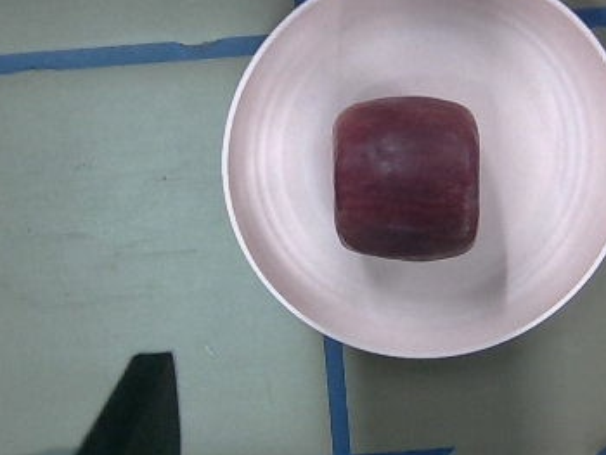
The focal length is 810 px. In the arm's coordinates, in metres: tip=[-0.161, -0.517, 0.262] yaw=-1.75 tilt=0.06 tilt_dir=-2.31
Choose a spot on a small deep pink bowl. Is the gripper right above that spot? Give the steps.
Small deep pink bowl: pixel (459, 32)
Where the gripper would land: (376, 168)
Gap right in the picture ≈ 0.044 m
Gap up in the picture ≈ 0.052 m
Picture right, in the arm's axes = (cos(yaw), sin(yaw)) = (cos(-1.75), sin(-1.75)) = (-0.178, -0.984)
Picture up, in the arm's axes = (-sin(yaw), cos(yaw)) = (0.984, -0.178)
Move = gap right * picture right + gap up * picture up = 0.044 * (-0.178, -0.984) + 0.052 * (0.984, -0.178) = (0.043, -0.053) m
Target = tip + move = (-0.161, -0.517) + (0.043, -0.053) = (-0.118, -0.570) m
Distance to move = sqrt(0.043^2 + (-0.053)^2) = 0.068 m
Lined up (within 0.02 m)? 0.068 >= 0.02, so no
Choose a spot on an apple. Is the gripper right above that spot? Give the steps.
Apple: pixel (406, 149)
Where the gripper would land: (376, 168)
Gap right in the picture ≈ 0.012 m
Gap up in the picture ≈ 0.007 m
Picture right, in the arm's axes = (cos(yaw), sin(yaw)) = (cos(-1.75), sin(-1.75)) = (-0.178, -0.984)
Picture up, in the arm's axes = (-sin(yaw), cos(yaw)) = (0.984, -0.178)
Move = gap right * picture right + gap up * picture up = 0.012 * (-0.178, -0.984) + 0.007 * (0.984, -0.178) = (0.005, -0.013) m
Target = tip + move = (-0.161, -0.517) + (0.005, -0.013) = (-0.156, -0.530) m
Distance to move = sqrt(0.005^2 + (-0.013)^2) = 0.014 m
Lined up (within 0.02 m)? 0.014 < 0.02, so yes
